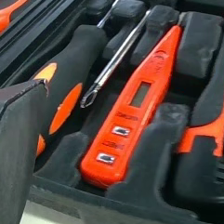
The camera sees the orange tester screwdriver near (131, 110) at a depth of 15.7 cm.
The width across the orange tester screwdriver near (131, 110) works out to 1.8 cm.
